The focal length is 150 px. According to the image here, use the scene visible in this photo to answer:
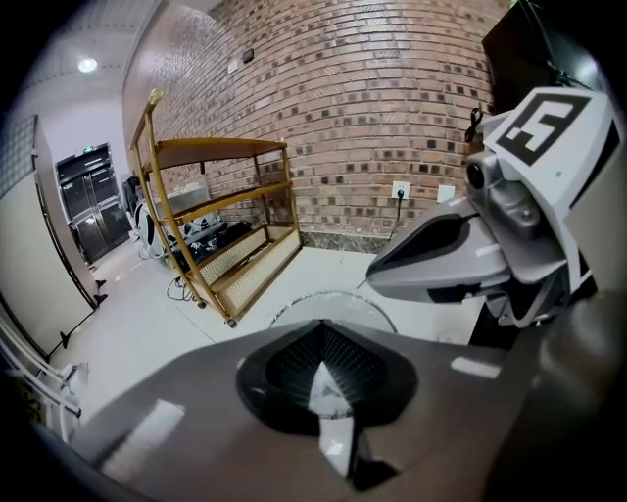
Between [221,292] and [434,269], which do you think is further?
[221,292]

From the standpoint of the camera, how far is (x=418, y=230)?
111 millimetres

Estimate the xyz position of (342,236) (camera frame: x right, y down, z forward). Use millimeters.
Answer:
(155, -77, 910)

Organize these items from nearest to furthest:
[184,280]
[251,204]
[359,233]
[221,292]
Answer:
[221,292], [184,280], [359,233], [251,204]

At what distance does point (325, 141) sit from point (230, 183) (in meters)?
0.82

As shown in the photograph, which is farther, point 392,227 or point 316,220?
point 316,220

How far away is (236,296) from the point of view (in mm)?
520

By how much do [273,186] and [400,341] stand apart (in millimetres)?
739

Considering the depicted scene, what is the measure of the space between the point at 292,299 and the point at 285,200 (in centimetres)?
63.5

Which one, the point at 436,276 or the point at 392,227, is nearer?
the point at 436,276

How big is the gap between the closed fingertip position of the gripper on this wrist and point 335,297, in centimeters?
21.0

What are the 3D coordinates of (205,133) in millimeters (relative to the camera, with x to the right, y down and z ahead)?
(-939, -967, 873)

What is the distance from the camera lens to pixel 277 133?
73.1 cm

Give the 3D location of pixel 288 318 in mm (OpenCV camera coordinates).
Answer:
(-58, 139, 279)

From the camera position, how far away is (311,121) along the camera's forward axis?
642mm

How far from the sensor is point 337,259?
34.59 inches

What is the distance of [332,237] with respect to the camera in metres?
0.94

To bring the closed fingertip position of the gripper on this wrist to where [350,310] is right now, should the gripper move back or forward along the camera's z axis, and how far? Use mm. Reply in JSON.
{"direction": "forward", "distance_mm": 187}

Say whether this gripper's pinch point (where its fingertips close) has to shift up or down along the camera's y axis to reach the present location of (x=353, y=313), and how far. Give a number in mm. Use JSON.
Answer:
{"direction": "down", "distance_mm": 81}

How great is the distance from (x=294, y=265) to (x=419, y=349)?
2.753ft

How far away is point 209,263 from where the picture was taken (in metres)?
0.65

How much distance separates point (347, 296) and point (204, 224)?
138.4 centimetres

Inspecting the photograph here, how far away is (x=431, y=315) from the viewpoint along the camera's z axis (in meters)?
0.47

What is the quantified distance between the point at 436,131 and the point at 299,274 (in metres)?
0.99

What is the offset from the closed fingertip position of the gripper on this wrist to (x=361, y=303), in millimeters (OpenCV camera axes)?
(83, 58, 177)

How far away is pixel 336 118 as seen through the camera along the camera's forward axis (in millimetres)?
597

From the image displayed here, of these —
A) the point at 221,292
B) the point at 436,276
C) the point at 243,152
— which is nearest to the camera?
the point at 436,276
